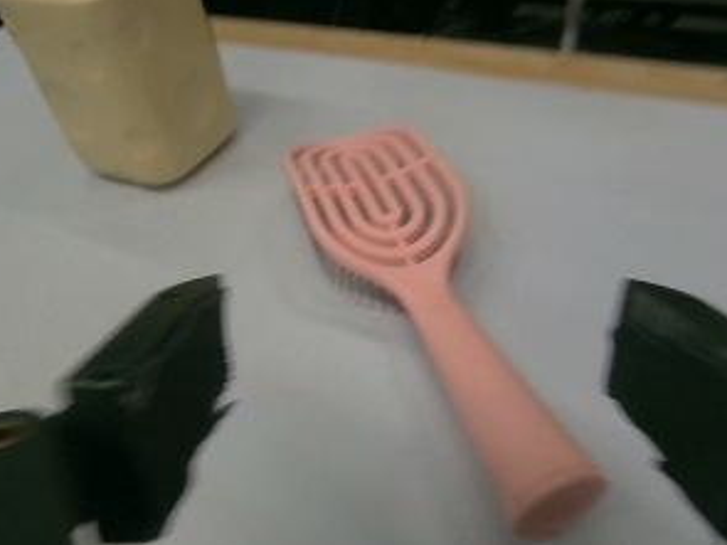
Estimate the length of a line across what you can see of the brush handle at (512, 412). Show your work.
True span ≈ 8.5 cm
Opposite edges: (457, 301), (567, 522)
Span in pixels = √((567 - 457)² + (522 - 301)²) = 247 px
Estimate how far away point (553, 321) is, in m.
0.226
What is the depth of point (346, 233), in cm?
23.1
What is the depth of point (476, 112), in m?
0.355
